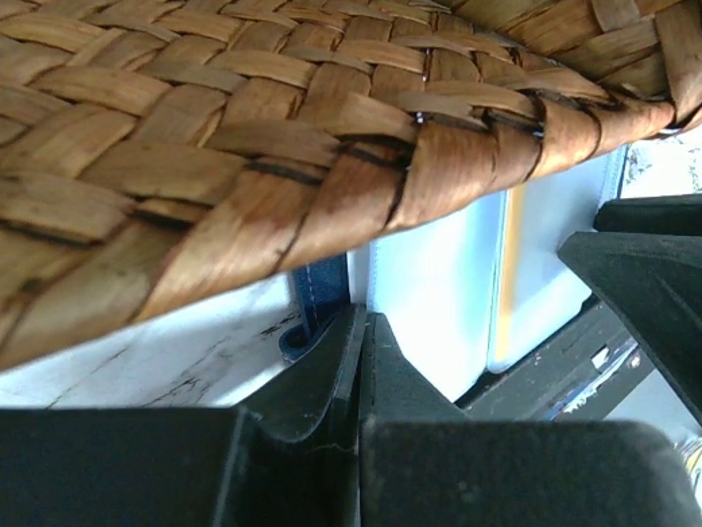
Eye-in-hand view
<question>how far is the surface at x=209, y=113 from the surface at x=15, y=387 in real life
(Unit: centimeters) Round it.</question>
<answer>9</answer>
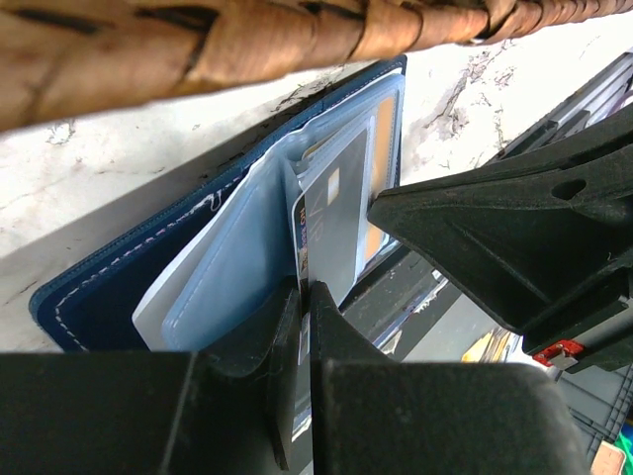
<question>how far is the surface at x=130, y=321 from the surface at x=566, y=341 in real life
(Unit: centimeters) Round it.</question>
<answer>15</answer>
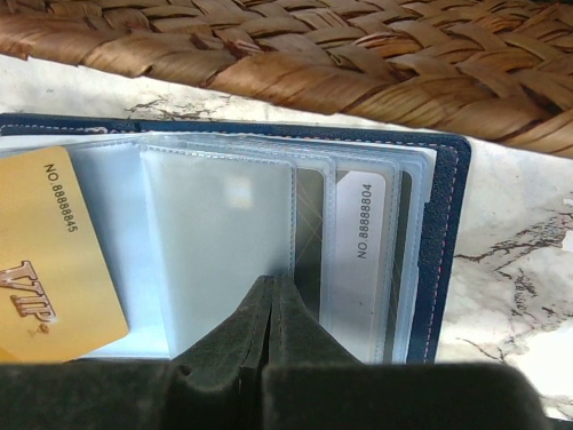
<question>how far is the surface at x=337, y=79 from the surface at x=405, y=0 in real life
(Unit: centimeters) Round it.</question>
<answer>5</answer>
